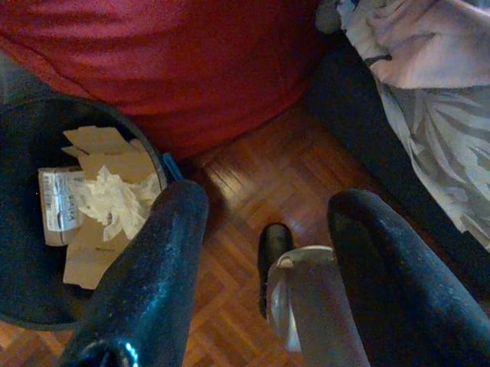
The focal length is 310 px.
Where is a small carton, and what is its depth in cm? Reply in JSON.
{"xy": [62, 217], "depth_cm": 50.2}
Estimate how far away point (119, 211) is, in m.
0.498
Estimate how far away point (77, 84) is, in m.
0.323
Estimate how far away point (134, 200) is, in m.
0.490
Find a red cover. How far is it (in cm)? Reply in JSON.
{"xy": [200, 72], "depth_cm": 38.2}
